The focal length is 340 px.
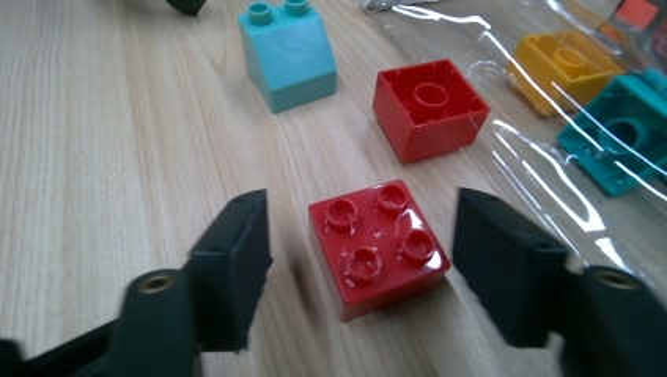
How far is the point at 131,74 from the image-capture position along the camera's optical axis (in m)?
0.161

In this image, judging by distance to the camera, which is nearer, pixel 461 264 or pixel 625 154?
pixel 461 264

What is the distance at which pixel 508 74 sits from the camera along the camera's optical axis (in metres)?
0.160

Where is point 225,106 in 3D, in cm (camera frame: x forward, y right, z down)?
(15.1, -4.7, -3.7)

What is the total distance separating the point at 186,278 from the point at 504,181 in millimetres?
118

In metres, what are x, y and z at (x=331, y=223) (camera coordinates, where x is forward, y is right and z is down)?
(0.096, -0.001, 0.010)

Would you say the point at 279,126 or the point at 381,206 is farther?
the point at 279,126

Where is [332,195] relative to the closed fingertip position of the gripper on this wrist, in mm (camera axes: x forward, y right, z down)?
(14, -9, -4)

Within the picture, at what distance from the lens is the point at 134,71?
16.2 centimetres

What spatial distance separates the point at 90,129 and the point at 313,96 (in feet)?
0.308

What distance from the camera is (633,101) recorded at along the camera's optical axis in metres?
0.117

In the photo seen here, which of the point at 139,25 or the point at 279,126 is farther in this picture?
the point at 139,25

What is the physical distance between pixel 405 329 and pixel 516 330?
0.039m

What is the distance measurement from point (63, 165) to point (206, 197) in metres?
0.059

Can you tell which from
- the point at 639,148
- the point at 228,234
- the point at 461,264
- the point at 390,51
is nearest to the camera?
the point at 228,234

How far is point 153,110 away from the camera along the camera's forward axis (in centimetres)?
14.8

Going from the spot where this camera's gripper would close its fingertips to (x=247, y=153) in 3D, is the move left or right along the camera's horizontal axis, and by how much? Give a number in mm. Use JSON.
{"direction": "left", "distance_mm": 43}

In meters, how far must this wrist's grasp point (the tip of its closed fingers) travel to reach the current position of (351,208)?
0.013

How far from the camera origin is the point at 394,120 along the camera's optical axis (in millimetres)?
129

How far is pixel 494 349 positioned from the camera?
0.324 feet

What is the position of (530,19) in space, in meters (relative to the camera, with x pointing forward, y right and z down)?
(0.197, 0.115, -0.098)

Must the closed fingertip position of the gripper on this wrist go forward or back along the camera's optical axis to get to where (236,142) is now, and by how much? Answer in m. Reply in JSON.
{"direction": "forward", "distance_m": 0.027}

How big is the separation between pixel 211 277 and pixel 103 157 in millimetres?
101

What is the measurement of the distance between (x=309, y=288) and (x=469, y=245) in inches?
1.97

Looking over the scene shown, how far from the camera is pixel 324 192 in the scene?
4.99 inches

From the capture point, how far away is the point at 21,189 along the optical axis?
0.406 feet

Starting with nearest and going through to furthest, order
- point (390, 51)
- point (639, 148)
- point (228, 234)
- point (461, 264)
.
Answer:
1. point (228, 234)
2. point (461, 264)
3. point (639, 148)
4. point (390, 51)
